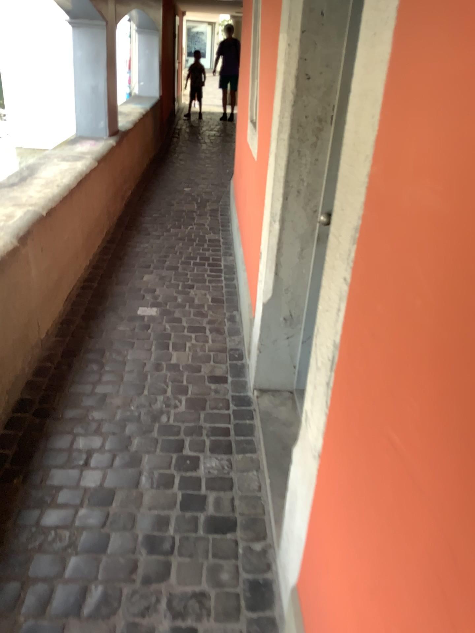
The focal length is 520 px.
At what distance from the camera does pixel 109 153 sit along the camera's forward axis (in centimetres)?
402

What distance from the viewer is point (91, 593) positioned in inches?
59.3

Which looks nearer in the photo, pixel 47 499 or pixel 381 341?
pixel 381 341

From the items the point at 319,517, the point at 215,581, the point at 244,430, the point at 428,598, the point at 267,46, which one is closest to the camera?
the point at 428,598

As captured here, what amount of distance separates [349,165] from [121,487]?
4.63ft

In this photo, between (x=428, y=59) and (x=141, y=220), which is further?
(x=141, y=220)

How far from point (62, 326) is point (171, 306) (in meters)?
0.62

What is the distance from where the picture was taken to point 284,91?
1849 millimetres

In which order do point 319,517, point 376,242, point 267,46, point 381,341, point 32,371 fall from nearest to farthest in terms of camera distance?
1. point 381,341
2. point 376,242
3. point 319,517
4. point 32,371
5. point 267,46

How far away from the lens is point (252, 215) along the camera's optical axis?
296cm

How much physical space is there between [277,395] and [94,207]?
199cm

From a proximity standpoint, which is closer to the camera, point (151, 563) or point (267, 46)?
point (151, 563)

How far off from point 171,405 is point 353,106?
1.64 m

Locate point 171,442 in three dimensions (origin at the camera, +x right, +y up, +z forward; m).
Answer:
(-0.26, -0.53, 2.09)

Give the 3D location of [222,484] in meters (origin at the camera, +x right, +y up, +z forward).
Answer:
(-0.05, -0.64, 1.91)

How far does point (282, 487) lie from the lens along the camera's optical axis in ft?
6.14

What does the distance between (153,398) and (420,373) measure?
1855mm

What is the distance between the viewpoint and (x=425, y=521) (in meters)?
0.57

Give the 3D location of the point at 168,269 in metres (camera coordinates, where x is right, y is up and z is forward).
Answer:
(-0.46, 0.27, 3.56)

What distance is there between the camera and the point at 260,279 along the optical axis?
2.45 meters

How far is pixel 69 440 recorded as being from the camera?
2.06 m

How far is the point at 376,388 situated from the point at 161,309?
2388mm

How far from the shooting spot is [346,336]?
933mm
